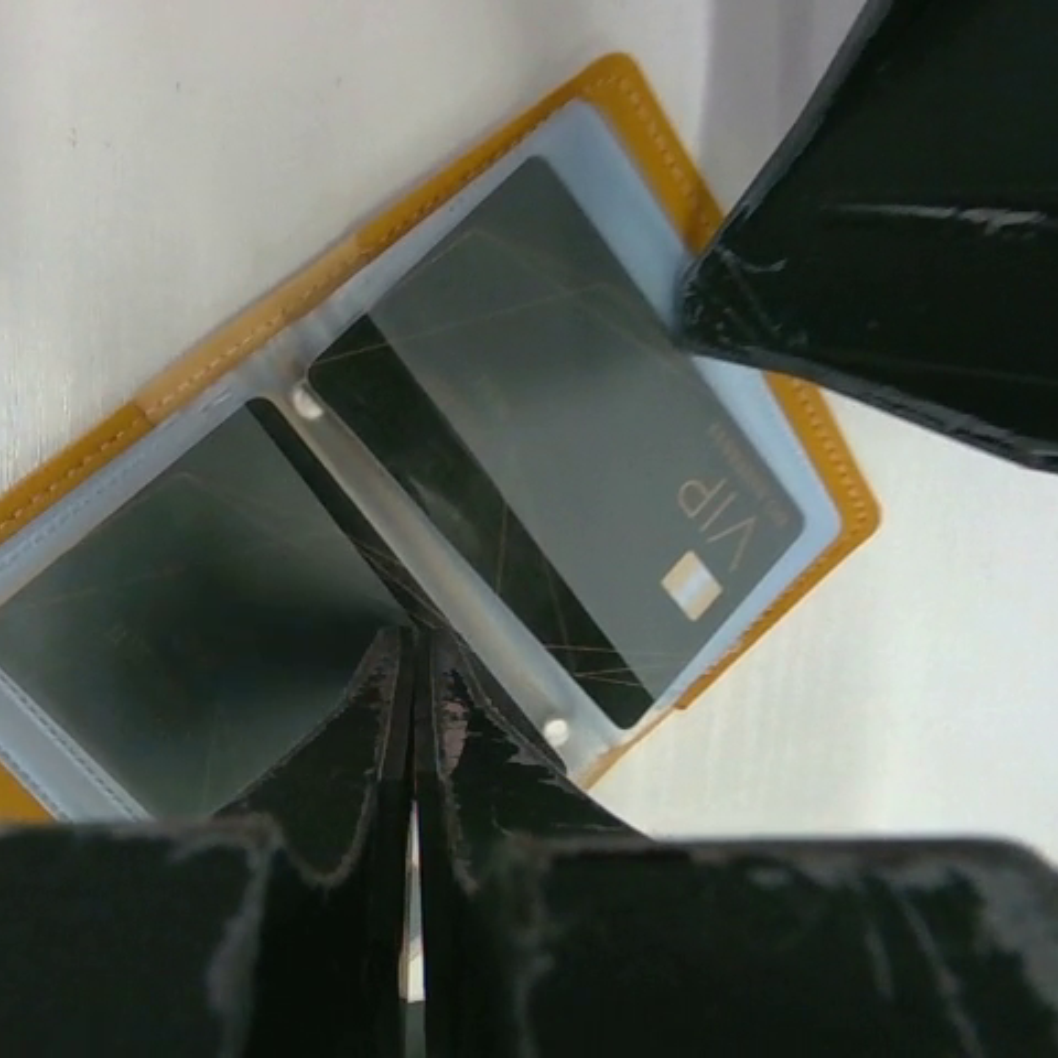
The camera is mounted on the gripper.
Set the gripper width for the grey credit card at (580, 461): how wide is it? In centimetres, please. Answer: approx. 5.3 cm
Can you estimate how long the grey credit card at (580, 461) is? In centimetres, please. Answer: approx. 8.5 cm
Work out how far the card holder at (444, 450) is from the camera's viewpoint. In centimetres, please. Answer: approx. 15.4 cm
Let me know the depth of the grey credit card at (580, 461). In centimetres, please. Answer: approx. 16.3 cm
